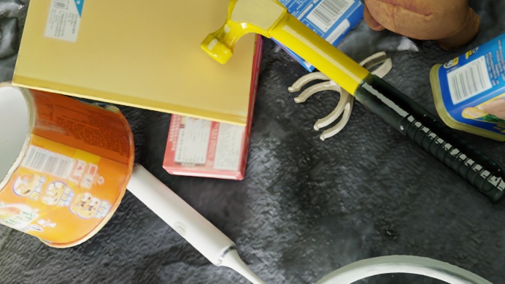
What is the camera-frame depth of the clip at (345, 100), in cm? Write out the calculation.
Edge pixels: (303, 102), (380, 51)
True size across the view ≈ 8.8 cm
Size in pixels = √((380 - 303)² + (102 - 51)²) = 92 px
Focal length ≈ 670 px
Depth = focal length · true size / size in pixels = 670 · 8.8 / 92 = 64.1 cm
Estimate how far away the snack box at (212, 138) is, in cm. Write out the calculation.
Edge pixels: (257, 36), (236, 180)
True size across the view ≈ 14.4 cm
Size in pixels = √((257 - 236)² + (180 - 36)²) = 146 px
Depth = focal length · true size / size in pixels = 670 · 14.4 / 146 = 66.1 cm
